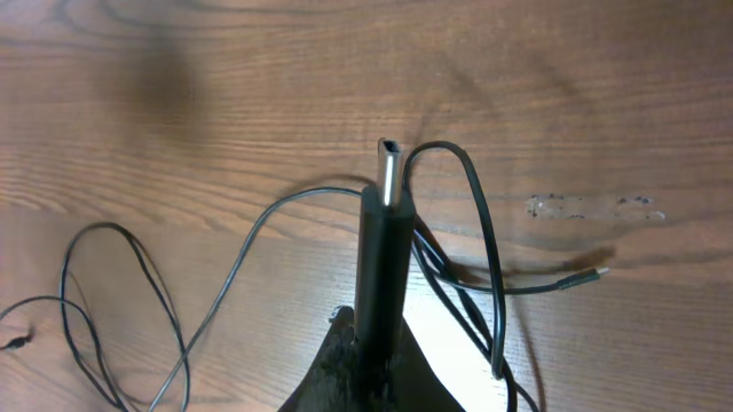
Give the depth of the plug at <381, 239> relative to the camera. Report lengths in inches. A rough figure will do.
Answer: Its depth is about 3 inches.
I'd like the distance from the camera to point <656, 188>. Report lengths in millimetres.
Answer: Maybe 236 millimetres.
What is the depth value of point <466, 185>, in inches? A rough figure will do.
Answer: Somewhere near 11 inches.
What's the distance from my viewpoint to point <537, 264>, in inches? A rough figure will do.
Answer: I'd say 11 inches.
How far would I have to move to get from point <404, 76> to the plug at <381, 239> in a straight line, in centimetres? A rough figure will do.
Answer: Looks like 25 centimetres.
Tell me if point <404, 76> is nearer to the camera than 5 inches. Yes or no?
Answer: no
